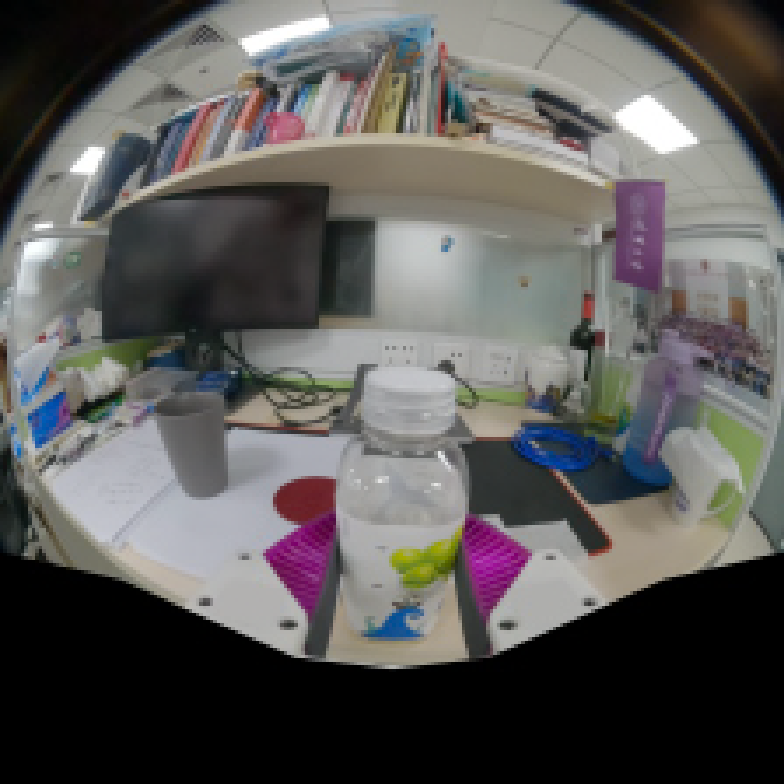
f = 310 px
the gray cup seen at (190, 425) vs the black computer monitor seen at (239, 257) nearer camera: gray cup
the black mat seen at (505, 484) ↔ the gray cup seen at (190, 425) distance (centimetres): 36.1
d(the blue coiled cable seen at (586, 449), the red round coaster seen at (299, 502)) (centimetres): 43.6
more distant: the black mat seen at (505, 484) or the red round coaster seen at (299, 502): black mat
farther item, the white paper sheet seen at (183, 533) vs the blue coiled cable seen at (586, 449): blue coiled cable
